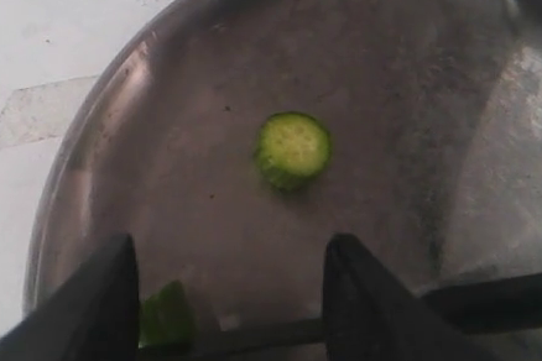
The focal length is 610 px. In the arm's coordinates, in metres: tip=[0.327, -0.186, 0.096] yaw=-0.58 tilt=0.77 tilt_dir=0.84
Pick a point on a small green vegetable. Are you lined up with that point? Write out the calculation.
Small green vegetable: at (166, 314)
Where the gripper would land, going straight down: (197, 313)
Error right in the image ≈ -0.010 m
Error up in the image ≈ -0.002 m
Image right, in the arm's axes = (cos(yaw), sin(yaw)) = (cos(-0.58), sin(-0.58)) = (0.836, -0.548)
Image up, in the arm's axes = (-sin(yaw), cos(yaw)) = (0.548, 0.836)
Move = error right × image right + error up × image up = -0.010 × (0.836, -0.548) + (-0.002) × (0.548, 0.836) = (-0.009, 0.004) m
Goal = tip + move = (0.327, -0.186) + (-0.009, 0.004) = (0.318, -0.182) m
Length of the move = √((-0.009)² + 0.004²) = 0.010 m
Lined up (within 0.02 m)? 0.010 < 0.02, so yes
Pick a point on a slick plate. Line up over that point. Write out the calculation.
Slick plate: at (78, 205)
Where the gripper would land, going straight down: (197, 313)
Error right in the image ≈ -0.038 m
Error up in the image ≈ 0.031 m
Image right, in the arm's axes = (cos(yaw), sin(yaw)) = (cos(-0.58), sin(-0.58)) = (0.836, -0.548)
Image up, in the arm's axes = (-sin(yaw), cos(yaw)) = (0.548, 0.836)
Move = error right × image right + error up × image up = -0.038 × (0.836, -0.548) + 0.031 × (0.548, 0.836) = (-0.015, 0.047) m
Goal = tip + move = (0.327, -0.186) + (-0.015, 0.047) = (0.312, -0.139) m
Length of the move = √((-0.015)² + 0.047²) = 0.049 m
Lined up already (within 0.02 m)? 0.049 ≥ 0.02, so no
